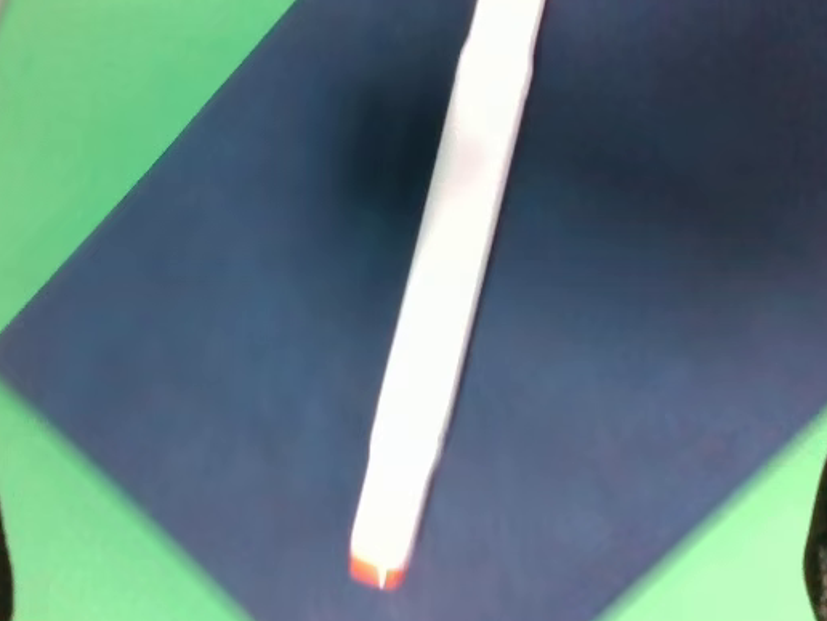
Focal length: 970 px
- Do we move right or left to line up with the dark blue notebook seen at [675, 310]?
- Right
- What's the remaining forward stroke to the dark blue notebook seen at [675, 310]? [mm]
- 117 mm
